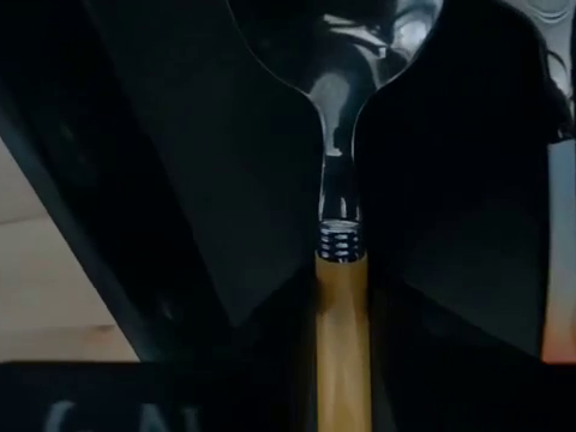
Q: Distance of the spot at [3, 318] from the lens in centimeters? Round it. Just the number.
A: 16
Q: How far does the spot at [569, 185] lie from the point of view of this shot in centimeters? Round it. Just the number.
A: 8
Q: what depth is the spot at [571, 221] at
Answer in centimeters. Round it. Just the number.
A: 9
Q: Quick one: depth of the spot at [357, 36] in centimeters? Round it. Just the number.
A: 8
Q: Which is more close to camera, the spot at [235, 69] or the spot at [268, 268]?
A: spot at [235, 69]
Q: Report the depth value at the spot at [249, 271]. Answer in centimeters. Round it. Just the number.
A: 12
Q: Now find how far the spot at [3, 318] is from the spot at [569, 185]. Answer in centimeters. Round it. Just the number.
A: 20
